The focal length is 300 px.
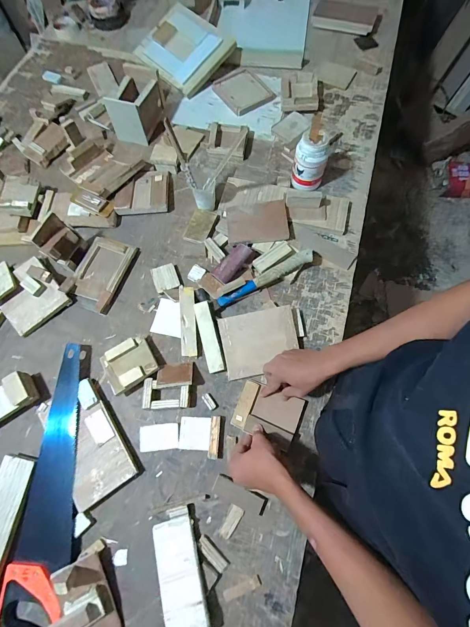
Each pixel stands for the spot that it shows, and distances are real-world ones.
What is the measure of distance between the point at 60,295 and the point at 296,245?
0.565 meters

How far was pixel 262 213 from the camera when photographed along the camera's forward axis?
0.746 m

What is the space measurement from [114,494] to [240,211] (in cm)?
67.1

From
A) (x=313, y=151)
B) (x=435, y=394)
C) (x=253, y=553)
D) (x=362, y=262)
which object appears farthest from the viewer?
(x=362, y=262)

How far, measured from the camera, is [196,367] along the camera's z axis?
660mm

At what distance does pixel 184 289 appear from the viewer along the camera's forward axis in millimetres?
683

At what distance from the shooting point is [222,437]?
23.82 inches

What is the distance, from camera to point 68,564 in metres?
0.523

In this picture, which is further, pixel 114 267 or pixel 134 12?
pixel 134 12

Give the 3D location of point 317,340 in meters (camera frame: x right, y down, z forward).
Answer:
(0.182, 0.059, 0.666)

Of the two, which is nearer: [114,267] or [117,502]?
[117,502]

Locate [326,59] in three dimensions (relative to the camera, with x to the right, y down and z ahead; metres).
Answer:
(0.304, -0.846, 1.003)

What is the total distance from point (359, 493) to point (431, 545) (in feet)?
0.382

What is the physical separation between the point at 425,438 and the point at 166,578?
509 millimetres

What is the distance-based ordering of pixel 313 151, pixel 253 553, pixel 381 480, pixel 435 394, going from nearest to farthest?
pixel 435 394 < pixel 381 480 < pixel 253 553 < pixel 313 151

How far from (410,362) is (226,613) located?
20.77 inches

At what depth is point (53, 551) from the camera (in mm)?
533

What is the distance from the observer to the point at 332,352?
52.2cm

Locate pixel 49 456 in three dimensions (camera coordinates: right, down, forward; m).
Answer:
(-0.370, 0.285, 0.601)

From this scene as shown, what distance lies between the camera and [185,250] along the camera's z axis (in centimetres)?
74.9

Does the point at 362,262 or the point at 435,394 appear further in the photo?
the point at 362,262

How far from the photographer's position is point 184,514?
55.0cm

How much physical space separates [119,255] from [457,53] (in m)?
2.188
